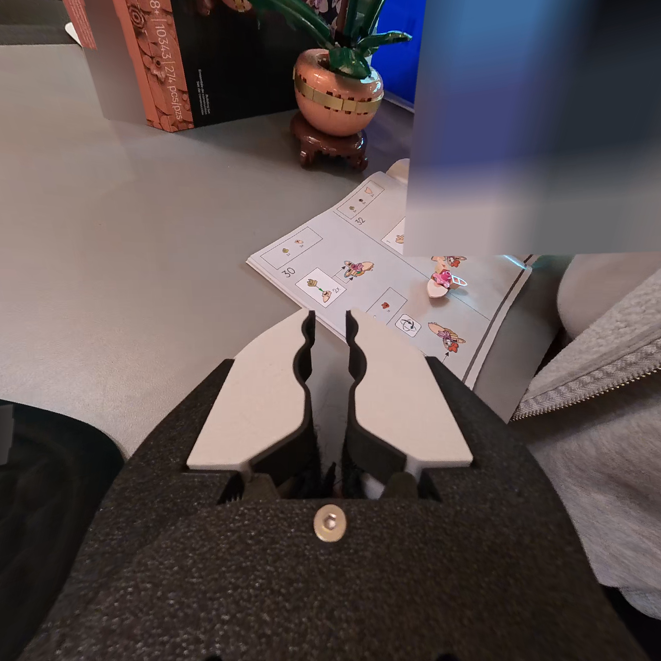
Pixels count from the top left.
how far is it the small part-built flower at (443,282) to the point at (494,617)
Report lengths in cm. 20.6
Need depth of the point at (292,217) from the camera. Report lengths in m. 0.237
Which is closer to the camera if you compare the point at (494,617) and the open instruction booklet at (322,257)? point at (494,617)
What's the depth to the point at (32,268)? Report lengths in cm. 16.5
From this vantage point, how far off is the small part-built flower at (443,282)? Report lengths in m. 0.219
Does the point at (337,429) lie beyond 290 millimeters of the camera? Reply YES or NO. NO
